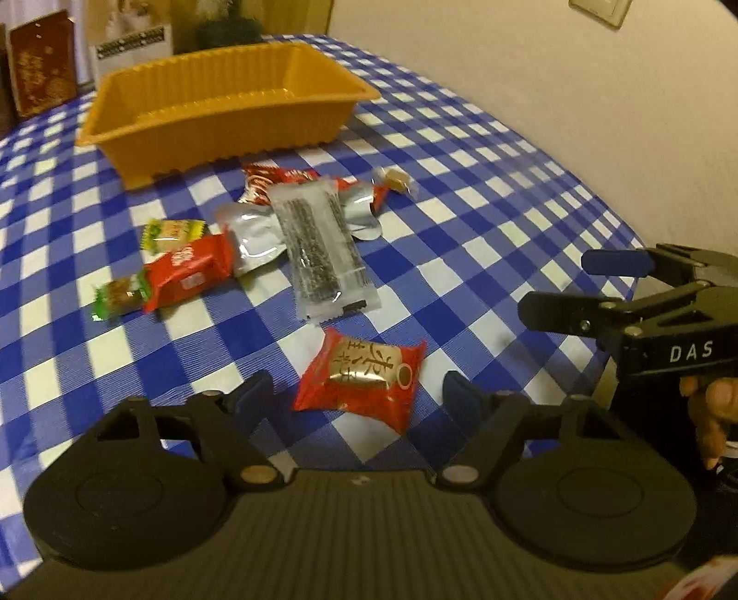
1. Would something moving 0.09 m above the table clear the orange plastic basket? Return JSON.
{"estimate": true}
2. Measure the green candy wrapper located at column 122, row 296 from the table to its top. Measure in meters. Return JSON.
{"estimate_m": 0.016}
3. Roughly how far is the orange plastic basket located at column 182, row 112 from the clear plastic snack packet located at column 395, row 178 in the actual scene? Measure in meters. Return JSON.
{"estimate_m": 0.187}
